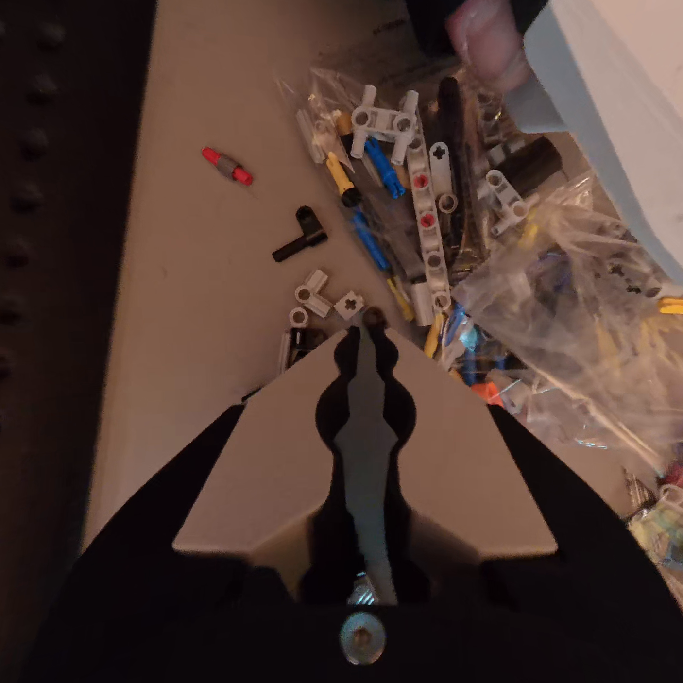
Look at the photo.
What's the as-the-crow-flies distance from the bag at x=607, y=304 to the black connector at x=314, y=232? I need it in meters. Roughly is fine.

approx. 0.12 m

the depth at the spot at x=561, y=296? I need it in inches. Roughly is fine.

approx. 6 in

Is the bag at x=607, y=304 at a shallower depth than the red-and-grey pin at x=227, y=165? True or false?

true

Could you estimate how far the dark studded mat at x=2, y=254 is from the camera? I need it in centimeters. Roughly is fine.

approx. 16 cm

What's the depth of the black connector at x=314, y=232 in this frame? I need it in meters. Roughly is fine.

approx. 0.17 m

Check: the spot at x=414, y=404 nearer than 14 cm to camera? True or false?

true

